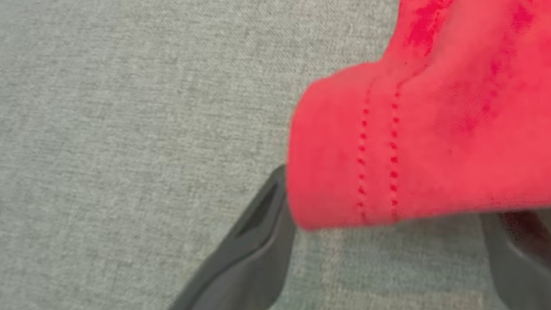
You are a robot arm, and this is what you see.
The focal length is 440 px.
Q: Depth check: which is nearer the camera, the spot at pixel <468, 288> or the spot at pixel <105, 15>?
A: the spot at pixel <468, 288>
Q: How far into the scene is the spot at pixel <142, 177>, counting from the camera? A rough figure will do.
A: 14 centimetres
Q: Find the real distance, not the image one, between the spot at pixel <142, 177> and the spot at pixel <75, 72>. A rough figure will do.
A: 5 centimetres
Q: Compared to the spot at pixel <185, 147>, how much farther from the lens is the spot at pixel <149, 8>? A rough figure will do.
A: 3 centimetres
Q: What depth would a depth sensor at the camera report for the spot at pixel <98, 113>? A rough figure will do.
A: 16 centimetres
Q: Give the 3D distance separating the spot at pixel <468, 288> and the spot at pixel <149, 8>. A rough figure will do.
A: 14 centimetres
Q: Does the spot at pixel <75, 72> lie beyond 7 centimetres of the camera?
A: yes
Q: What is the Euclidean distance between the spot at pixel <105, 15> and the spot at pixel <98, 113>? A rough figure will do.
A: 4 centimetres
